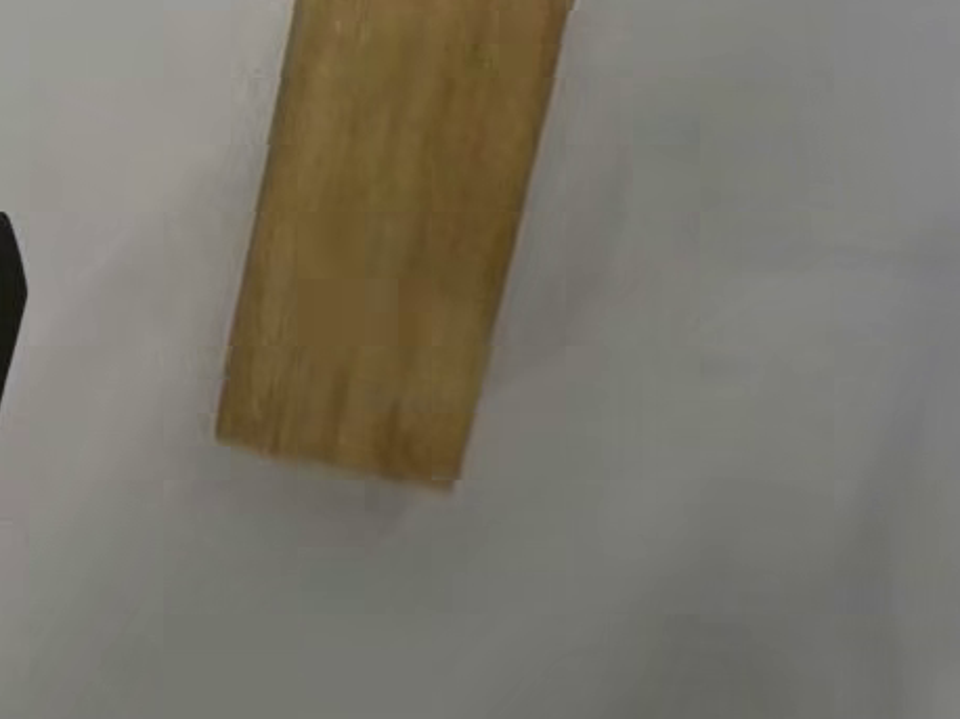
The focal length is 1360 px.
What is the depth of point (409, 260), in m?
0.15
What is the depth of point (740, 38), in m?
0.18
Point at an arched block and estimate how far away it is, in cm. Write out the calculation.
Location: (395, 206)
Opposite edges: (260, 183), (519, 235)
Size in the image = √((519 - 260)² + (235 - 183)²) = 264 px
Real size ≈ 3.0 cm
Distance from the camera = focal length × real size / size in the image = 1360 × 3.0 / 264 = 15.5 cm
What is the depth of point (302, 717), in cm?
20.3
